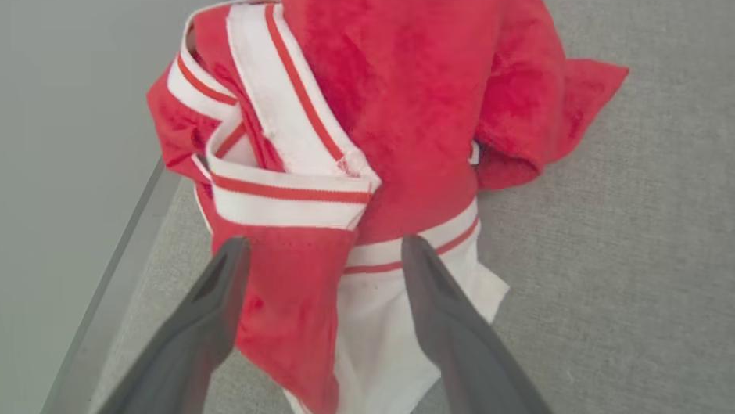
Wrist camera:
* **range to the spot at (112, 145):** 45.4 centimeters
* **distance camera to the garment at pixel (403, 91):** 13.1 centimeters
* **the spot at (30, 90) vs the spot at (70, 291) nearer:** The spot at (30, 90)
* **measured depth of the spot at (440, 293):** 8.1 centimeters
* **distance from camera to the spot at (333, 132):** 12.4 centimeters
